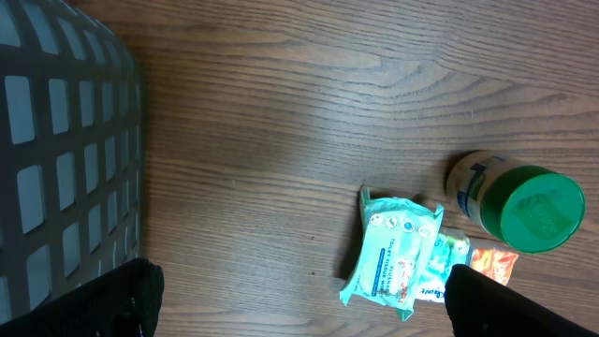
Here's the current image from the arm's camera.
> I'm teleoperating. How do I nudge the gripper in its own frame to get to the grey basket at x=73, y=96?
Left 10.9 cm, up 4.0 cm, forward 7.5 cm
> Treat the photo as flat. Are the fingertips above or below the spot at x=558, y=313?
Above
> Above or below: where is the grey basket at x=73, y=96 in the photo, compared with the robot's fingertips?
Above
